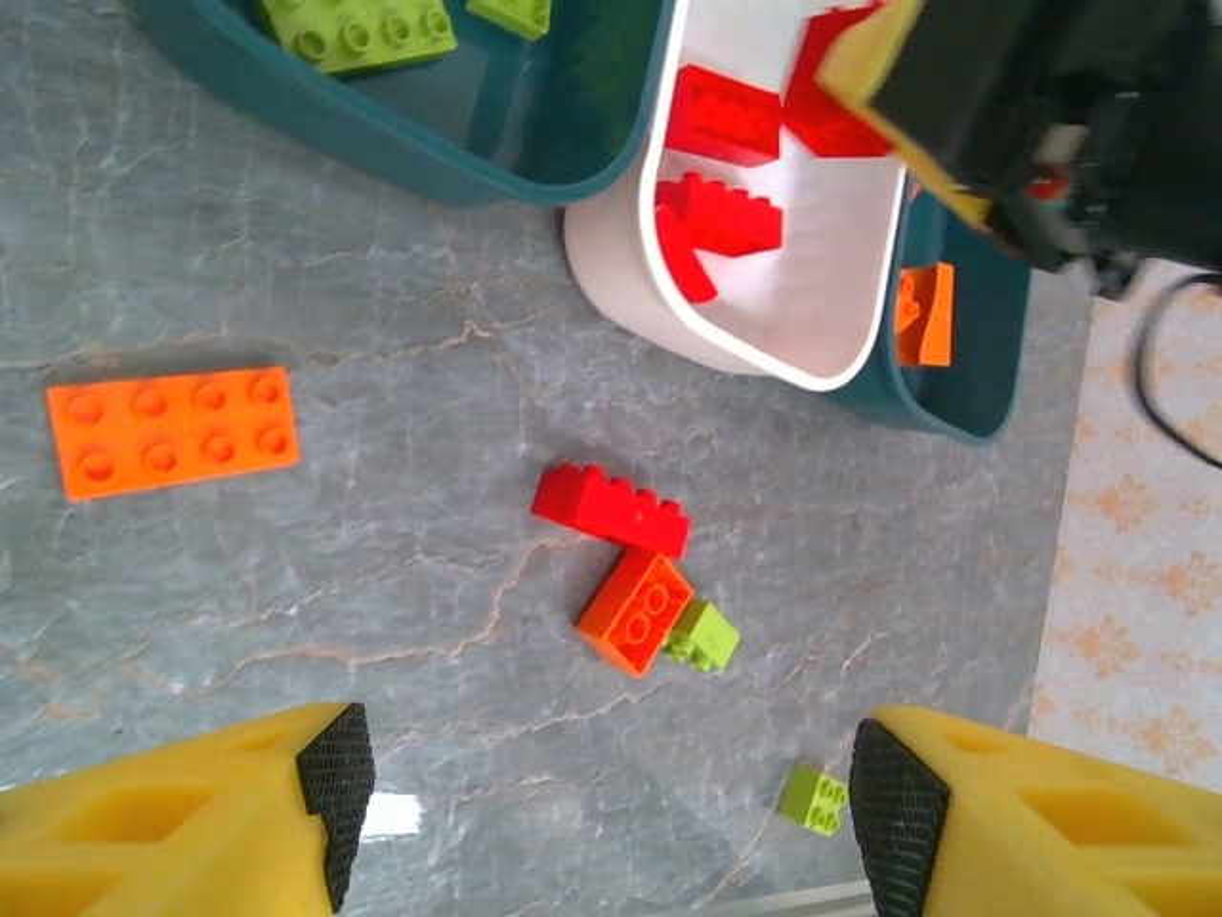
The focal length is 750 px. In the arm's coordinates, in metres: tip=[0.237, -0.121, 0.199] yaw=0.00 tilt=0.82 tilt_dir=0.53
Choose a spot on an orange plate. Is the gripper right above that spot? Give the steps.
Orange plate: at (170, 430)
Going straight down, the gripper lands at: (205, 545)
Gap right in the picture ≈ -0.010 m
Gap up in the picture ≈ 0.037 m
Picture right, in the arm's axes = (cos(yaw), sin(yaw)) = (cos(0.00), sin(0.00)) = (1.000, 0.000)
Picture up, in the arm's axes = (-sin(yaw), cos(yaw)) = (0.000, 1.000)
Move = gap right × picture right + gap up × picture up = -0.010 × (1.000, 0.000) + 0.037 × (0.000, 1.000) = (-0.010, 0.037) m
Goal = tip + move = (0.237, -0.121) + (-0.010, 0.037) = (0.227, -0.084) m
Distance to move = √((-0.010)² + 0.037²) = 0.038 m
Lined up (within 0.02 m)? 0.038 ≥ 0.02, so no
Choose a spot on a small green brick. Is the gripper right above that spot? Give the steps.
Small green brick: at (814, 793)
Going straight down, the gripper lands at: (205, 545)
Gap right in the picture ≈ 0.306 m
Gap up in the picture ≈ -0.185 m
Picture right, in the arm's axes = (cos(yaw), sin(yaw)) = (cos(0.00), sin(0.00)) = (1.000, 0.000)
Picture up, in the arm's axes = (-sin(yaw), cos(yaw)) = (0.000, 1.000)
Move = gap right × picture right + gap up × picture up = 0.306 × (1.000, 0.000) + (-0.185) × (0.000, 1.000) = (0.306, -0.185) m
Goal = tip + move = (0.237, -0.121) + (0.306, -0.185) = (0.543, -0.306) m
Distance to move = √(0.306² + (-0.185)²) = 0.358 m
Lined up (within 0.02 m)? 0.358 ≥ 0.02, so no
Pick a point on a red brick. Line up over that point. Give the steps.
Red brick: at (610, 509)
Going straight down, the gripper lands at: (205, 545)
Gap right in the picture ≈ 0.142 m
Gap up in the picture ≈ 0.000 m
Picture right, in the arm's axes = (cos(yaw), sin(yaw)) = (cos(0.00), sin(0.00)) = (1.000, 0.000)
Picture up, in the arm's axes = (-sin(yaw), cos(yaw)) = (0.000, 1.000)
Move = gap right × picture right + gap up × picture up = 0.142 × (1.000, 0.000) + 0.000 × (0.000, 1.000) = (0.142, 0.000) m
Goal = tip + move = (0.237, -0.121) + (0.142, 0.000) = (0.379, -0.121) m
Distance to move = √(0.142² + 0.000²) = 0.142 m
Lined up before moving (within 0.02 m)? 0.142 ≥ 0.02, so no
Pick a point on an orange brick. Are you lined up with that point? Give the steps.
Orange brick: at (923, 312)
Going straight down, the gripper lands at: (205, 545)
Gap right in the picture ≈ 0.402 m
Gap up in the picture ≈ 0.096 m
Picture right, in the arm's axes = (cos(yaw), sin(yaw)) = (cos(0.00), sin(0.00)) = (1.000, 0.000)
Picture up, in the arm's axes = (-sin(yaw), cos(yaw)) = (0.000, 1.000)
Move = gap right × picture right + gap up × picture up = 0.402 × (1.000, 0.000) + 0.096 × (0.000, 1.000) = (0.402, 0.096) m
Goal = tip + move = (0.237, -0.121) + (0.402, 0.096) = (0.639, -0.025) m
Distance to move = √(0.402² + 0.096²) = 0.413 m
Lined up (within 0.02 m)? 0.413 ≥ 0.02, so no
